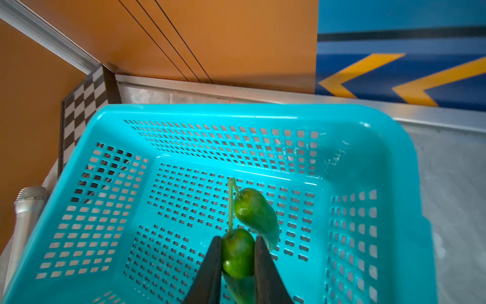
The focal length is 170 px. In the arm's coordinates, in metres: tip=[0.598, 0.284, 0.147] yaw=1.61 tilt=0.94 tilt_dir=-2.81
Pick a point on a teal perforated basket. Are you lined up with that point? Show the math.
Teal perforated basket: at (134, 216)
Where the gripper would land if lowered straight down: (239, 245)
Offset right in the picture ≈ -0.233 m
Offset up in the picture ≈ 0.024 m
Picture right, in the arm's axes = (cos(yaw), sin(yaw)) = (cos(1.61), sin(1.61)) = (-0.039, 0.999)
Picture up, in the arm's axes = (-sin(yaw), cos(yaw)) = (-0.999, -0.039)
Move = offset right * picture right + offset up * picture up = -0.233 * (-0.039, 0.999) + 0.024 * (-0.999, -0.039) = (-0.015, -0.234) m
Target = tip + move = (0.598, 0.284) + (-0.015, -0.234) = (0.583, 0.050) m
Distance to move = sqrt((-0.015)^2 + (-0.234)^2) = 0.234 m
Lined up (within 0.02 m)? 0.234 >= 0.02, so no
